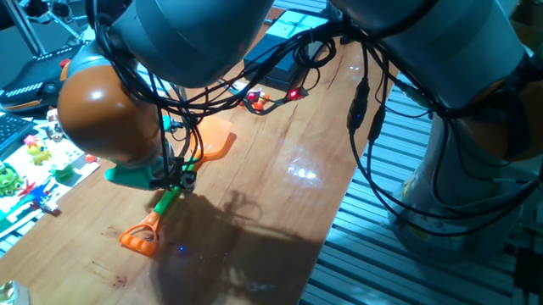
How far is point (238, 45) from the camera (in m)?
0.445
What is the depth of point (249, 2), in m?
0.427
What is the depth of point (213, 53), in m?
0.434
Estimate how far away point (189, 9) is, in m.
0.404
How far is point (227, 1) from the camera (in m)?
0.410
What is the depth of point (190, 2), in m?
0.402
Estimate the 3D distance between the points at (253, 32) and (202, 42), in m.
0.066
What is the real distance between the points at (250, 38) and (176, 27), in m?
0.089
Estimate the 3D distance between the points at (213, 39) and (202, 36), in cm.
1.2
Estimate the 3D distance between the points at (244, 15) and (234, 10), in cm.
1.5
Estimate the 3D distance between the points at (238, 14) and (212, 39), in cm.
3.9
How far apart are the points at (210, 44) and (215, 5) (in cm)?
4.1
